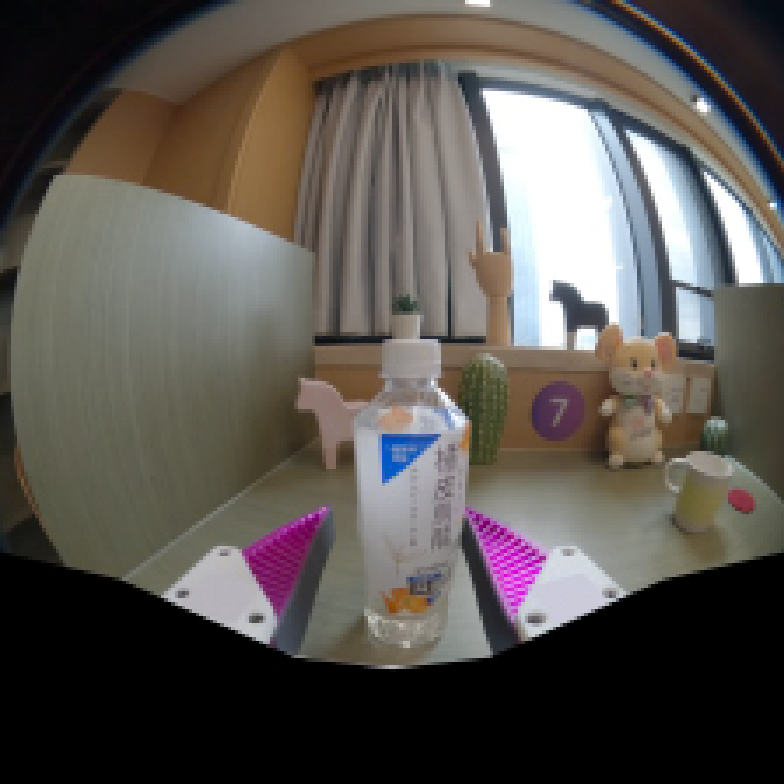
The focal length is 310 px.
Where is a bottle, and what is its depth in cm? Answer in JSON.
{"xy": [411, 446], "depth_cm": 13.1}
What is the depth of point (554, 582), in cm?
7.3
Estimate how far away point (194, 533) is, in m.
0.29
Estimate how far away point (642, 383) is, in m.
0.39
